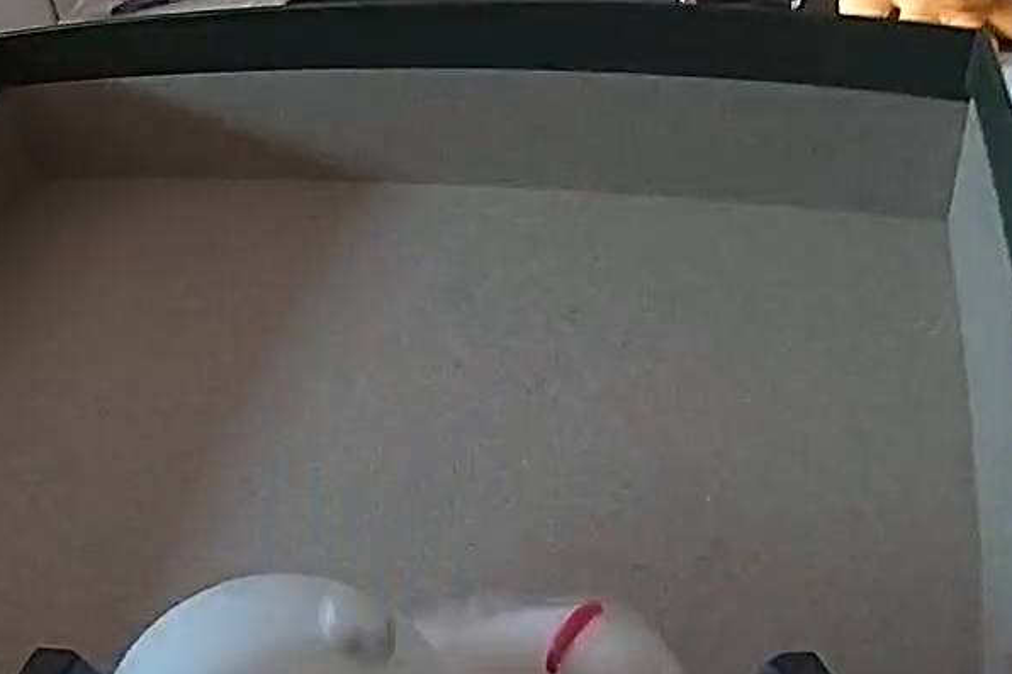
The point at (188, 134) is 1.7cm above the tabletop.
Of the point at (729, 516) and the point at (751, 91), the point at (729, 516) is lower.
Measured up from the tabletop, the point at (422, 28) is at 4.5cm.
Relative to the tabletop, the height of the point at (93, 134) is 1.8cm.
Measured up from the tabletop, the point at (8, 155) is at 1.8cm.
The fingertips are 4.6cm off the tabletop.
